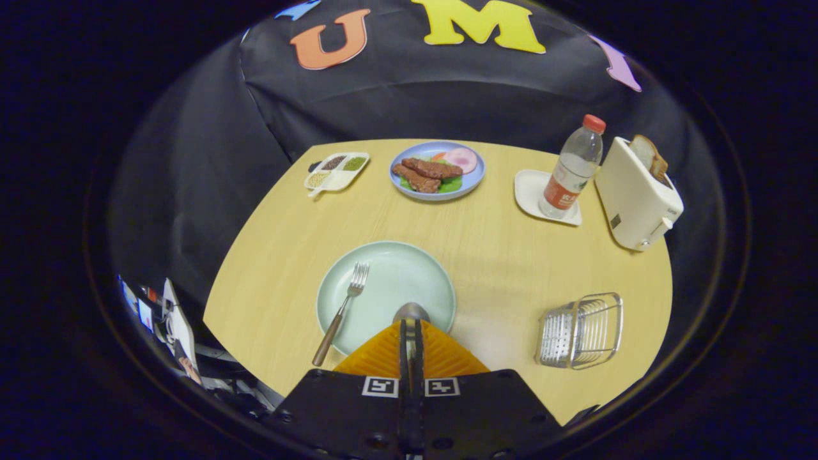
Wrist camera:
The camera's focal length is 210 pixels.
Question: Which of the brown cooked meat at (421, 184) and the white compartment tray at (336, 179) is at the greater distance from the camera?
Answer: white compartment tray

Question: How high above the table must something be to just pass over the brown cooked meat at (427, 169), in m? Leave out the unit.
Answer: 0.040

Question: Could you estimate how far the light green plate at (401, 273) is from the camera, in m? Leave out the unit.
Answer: 0.302

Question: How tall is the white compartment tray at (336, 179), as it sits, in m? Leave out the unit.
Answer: 0.020

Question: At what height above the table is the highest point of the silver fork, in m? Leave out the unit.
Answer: 0.050

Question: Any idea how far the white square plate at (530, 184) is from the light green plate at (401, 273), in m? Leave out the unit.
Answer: 0.322

